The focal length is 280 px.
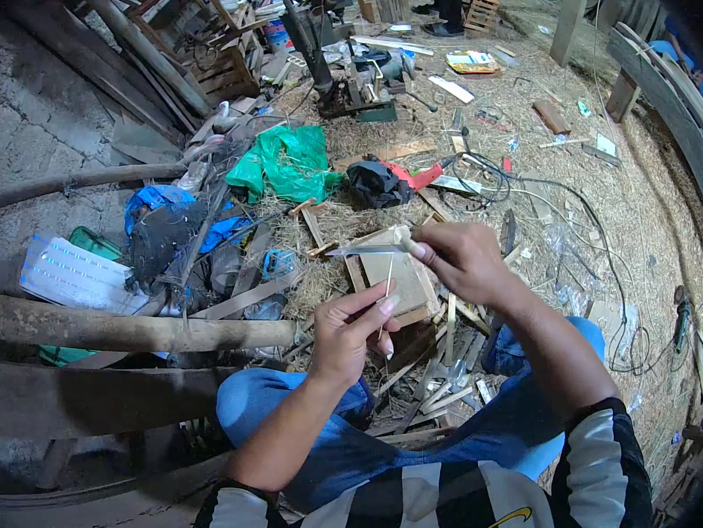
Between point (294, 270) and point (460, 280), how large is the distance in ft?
2.191

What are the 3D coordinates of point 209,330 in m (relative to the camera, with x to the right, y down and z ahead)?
(-0.341, 0.159, 0.589)

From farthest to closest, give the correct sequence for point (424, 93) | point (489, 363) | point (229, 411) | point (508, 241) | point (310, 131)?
1. point (424, 93)
2. point (310, 131)
3. point (508, 241)
4. point (489, 363)
5. point (229, 411)

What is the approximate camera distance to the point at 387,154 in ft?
3.136

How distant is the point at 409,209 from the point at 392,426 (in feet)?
2.298

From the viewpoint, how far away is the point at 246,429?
358 millimetres

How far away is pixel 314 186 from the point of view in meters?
0.870

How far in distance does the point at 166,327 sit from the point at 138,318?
0.071m

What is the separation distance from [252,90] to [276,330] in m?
1.252

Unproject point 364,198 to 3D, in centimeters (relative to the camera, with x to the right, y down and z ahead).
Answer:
(4.0, -19.5, 81.6)

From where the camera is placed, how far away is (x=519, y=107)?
0.969m

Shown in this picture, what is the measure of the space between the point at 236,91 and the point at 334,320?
150.0cm

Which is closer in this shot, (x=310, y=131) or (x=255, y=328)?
(x=255, y=328)

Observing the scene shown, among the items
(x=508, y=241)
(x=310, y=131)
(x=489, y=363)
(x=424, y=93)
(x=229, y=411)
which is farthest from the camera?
(x=424, y=93)

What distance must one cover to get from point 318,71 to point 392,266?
0.723m

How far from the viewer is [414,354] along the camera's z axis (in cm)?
81.0

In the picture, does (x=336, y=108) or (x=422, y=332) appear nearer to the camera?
(x=422, y=332)

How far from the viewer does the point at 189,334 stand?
1.762 ft

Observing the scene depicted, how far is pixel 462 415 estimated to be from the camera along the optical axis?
2.387 feet

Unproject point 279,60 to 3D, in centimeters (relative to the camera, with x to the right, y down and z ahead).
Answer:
(-40.7, -123.6, 129.5)

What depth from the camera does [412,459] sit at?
44.5cm

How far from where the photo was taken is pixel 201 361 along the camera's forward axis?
868 millimetres

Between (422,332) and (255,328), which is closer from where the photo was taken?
(255,328)
